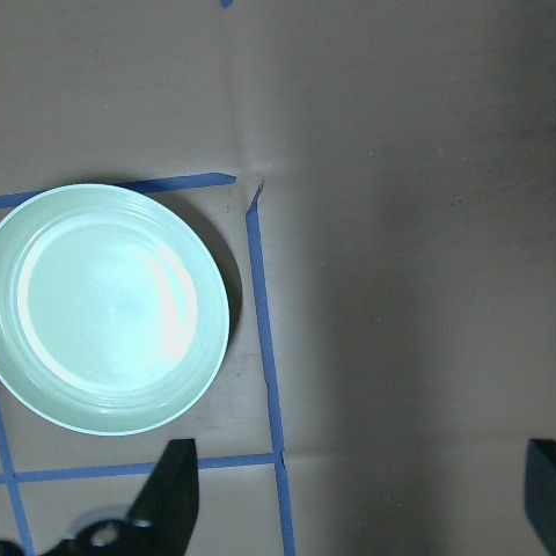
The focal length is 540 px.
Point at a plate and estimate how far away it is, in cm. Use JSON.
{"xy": [100, 298], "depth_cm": 42.7}
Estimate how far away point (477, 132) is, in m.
0.401
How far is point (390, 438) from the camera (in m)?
0.450
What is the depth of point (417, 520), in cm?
46.4
